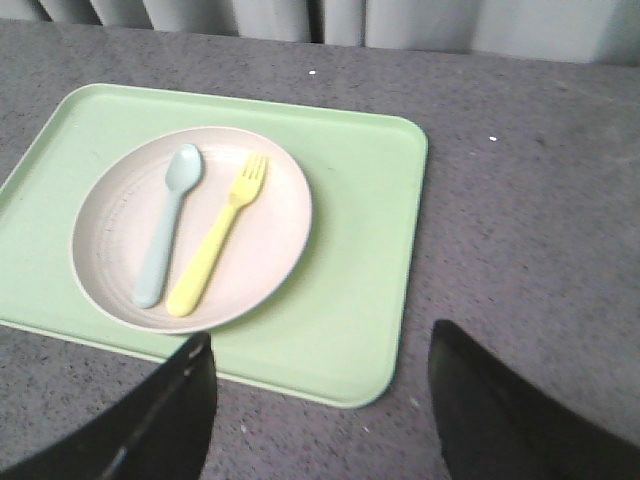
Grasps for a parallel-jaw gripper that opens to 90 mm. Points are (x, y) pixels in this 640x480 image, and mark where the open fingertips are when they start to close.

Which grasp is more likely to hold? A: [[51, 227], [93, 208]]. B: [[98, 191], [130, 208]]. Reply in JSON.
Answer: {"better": "B", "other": "finger_hits_object"}

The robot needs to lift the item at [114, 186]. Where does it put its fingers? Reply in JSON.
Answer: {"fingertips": [[71, 289], [116, 267]]}

